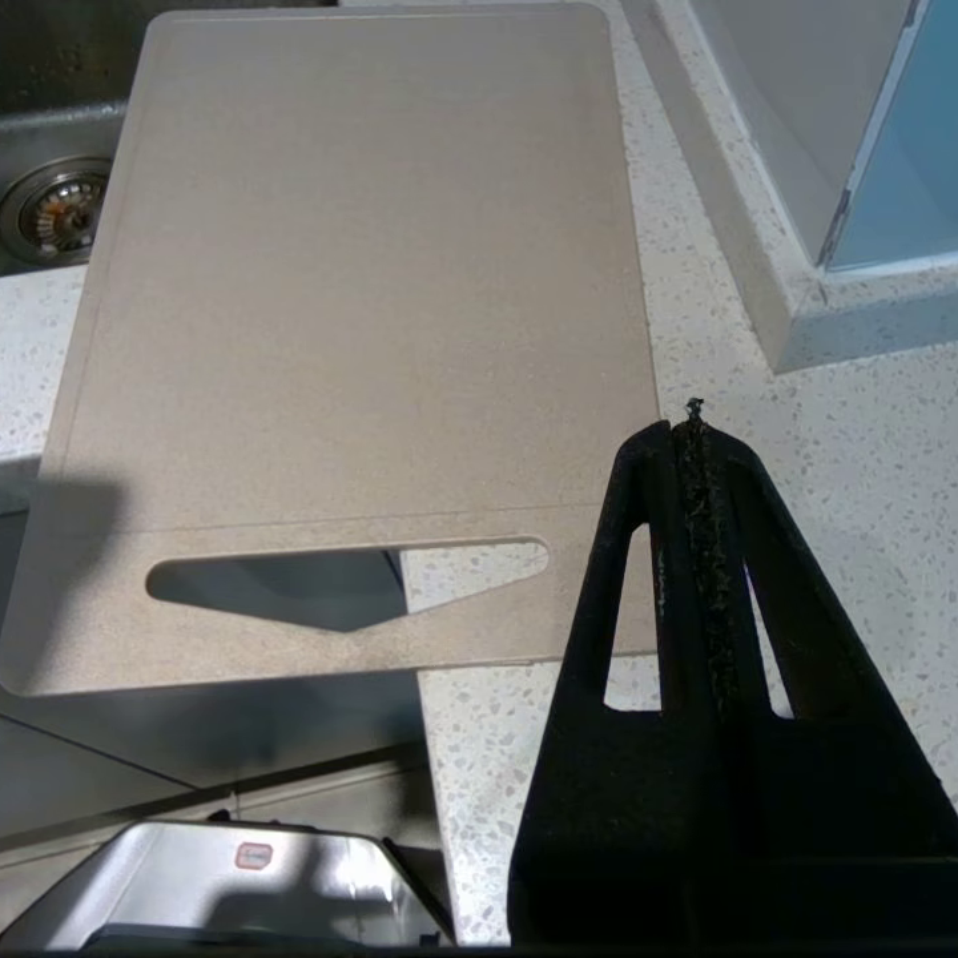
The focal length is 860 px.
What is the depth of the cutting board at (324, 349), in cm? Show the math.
Real size: about 25.5 cm
Edge pixels: (70, 353), (649, 344)
Size in the image = sqrt((649 - 70)^2 + (353 - 344)^2) = 579 px
Depth = focal length * real size / size in the image = 860 * 25.5 / 579 = 37.9 cm
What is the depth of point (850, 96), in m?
0.289
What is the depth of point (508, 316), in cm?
38.8
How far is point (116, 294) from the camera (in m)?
0.388
